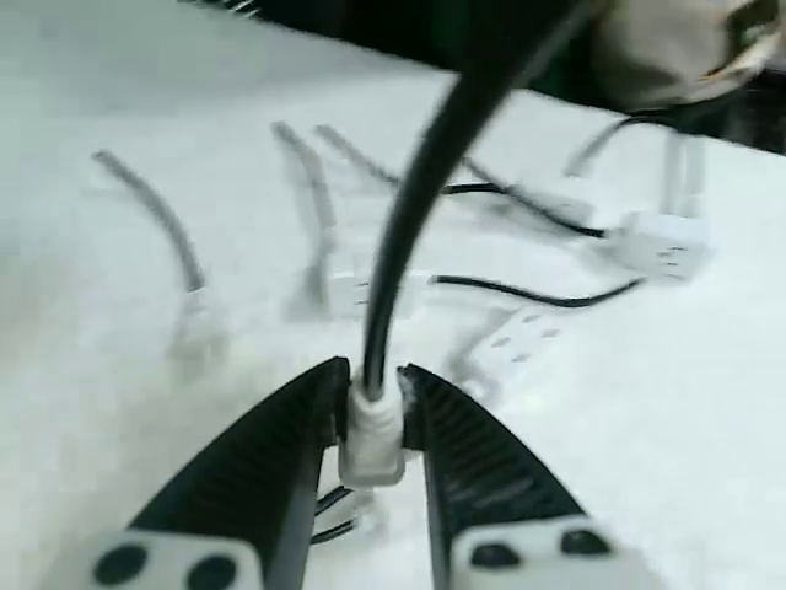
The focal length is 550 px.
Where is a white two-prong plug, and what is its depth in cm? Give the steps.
Position in the image: (371, 435)
Edge pixels: (346, 433), (402, 433)
Size in the image = 402 - 346 = 56 px
True size: about 1.2 cm
Distance = focal length * true size / size in the image = 550 * 1.2 / 56 = 11.8 cm
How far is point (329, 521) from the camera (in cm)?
23.2
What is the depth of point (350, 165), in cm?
38.8
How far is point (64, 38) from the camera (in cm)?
49.6
